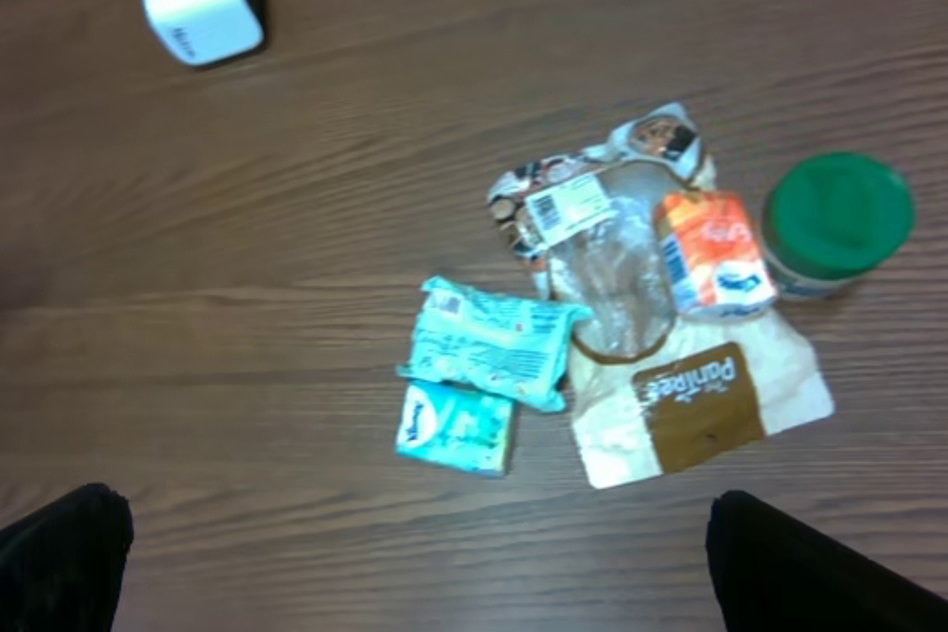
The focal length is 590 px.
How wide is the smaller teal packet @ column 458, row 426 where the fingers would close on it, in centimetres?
Approx. 5 cm
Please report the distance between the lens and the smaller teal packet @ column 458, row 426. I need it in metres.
Approx. 0.39 m
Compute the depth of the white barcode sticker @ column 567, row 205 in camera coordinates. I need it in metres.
Approx. 0.40 m
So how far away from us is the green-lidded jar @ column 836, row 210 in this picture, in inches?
Approx. 12 in
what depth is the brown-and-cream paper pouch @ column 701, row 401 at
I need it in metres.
Approx. 0.36 m
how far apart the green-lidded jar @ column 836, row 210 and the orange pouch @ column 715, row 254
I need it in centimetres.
Approx. 6 cm
